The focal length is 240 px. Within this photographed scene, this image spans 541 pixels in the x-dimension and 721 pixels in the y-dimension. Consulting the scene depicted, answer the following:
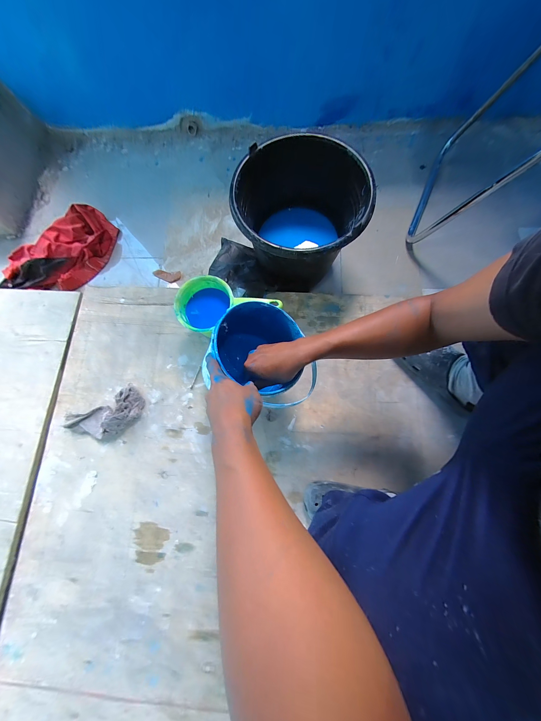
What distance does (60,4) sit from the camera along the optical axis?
0.63 m

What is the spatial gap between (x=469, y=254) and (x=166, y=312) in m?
0.91

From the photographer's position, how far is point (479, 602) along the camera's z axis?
0.19 meters

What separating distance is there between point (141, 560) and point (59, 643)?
21.6 cm

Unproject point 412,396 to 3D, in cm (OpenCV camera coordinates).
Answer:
(35.8, 9.2, 59.4)

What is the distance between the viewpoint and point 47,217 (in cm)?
85.2

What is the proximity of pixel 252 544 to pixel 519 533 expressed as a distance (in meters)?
0.29

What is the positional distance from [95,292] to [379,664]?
868 millimetres

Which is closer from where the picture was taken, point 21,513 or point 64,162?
point 21,513

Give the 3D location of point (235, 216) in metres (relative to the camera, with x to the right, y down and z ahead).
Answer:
(-0.079, -0.321, 0.526)

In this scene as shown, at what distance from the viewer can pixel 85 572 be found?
52.9 centimetres

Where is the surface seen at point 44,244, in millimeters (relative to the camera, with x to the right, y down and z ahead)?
(-698, -357, 729)

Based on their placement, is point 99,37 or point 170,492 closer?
point 170,492

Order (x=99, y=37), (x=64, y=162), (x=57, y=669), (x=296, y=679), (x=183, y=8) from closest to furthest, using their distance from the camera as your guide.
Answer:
(x=296, y=679)
(x=57, y=669)
(x=183, y=8)
(x=99, y=37)
(x=64, y=162)

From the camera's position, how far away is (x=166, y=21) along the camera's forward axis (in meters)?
0.65

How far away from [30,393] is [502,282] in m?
0.95

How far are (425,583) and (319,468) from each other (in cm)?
39.1

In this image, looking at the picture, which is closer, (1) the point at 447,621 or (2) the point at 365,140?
(1) the point at 447,621

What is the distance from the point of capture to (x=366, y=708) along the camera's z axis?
0.11 m

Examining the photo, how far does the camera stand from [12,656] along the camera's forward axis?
0.49 m

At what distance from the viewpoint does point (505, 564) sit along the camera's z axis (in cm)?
21.7

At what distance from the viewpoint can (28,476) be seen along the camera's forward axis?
1.855 feet

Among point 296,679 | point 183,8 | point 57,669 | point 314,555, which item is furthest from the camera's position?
point 183,8
